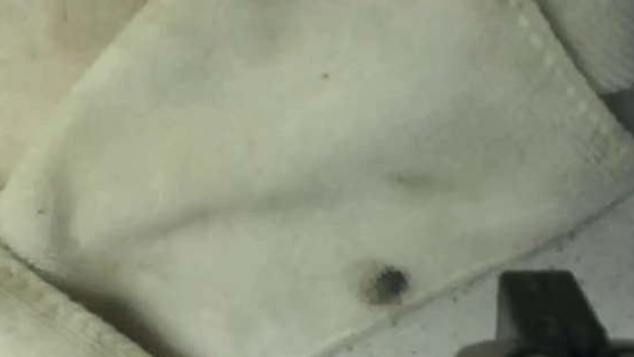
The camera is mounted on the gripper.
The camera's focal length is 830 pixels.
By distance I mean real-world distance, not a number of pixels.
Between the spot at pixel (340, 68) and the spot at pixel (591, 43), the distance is 2.4 inches.
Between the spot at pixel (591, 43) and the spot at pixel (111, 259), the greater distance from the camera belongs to the spot at pixel (111, 259).
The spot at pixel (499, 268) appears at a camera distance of 9.0 inches.
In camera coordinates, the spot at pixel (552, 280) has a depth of 6.2 inches.
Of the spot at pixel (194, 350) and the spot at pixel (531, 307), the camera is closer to the spot at pixel (531, 307).
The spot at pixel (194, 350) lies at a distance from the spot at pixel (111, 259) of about 1.5 inches.
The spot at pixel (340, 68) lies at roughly 8.2 inches from the camera.
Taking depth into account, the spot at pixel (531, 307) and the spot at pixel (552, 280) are 0.6 inches apart.
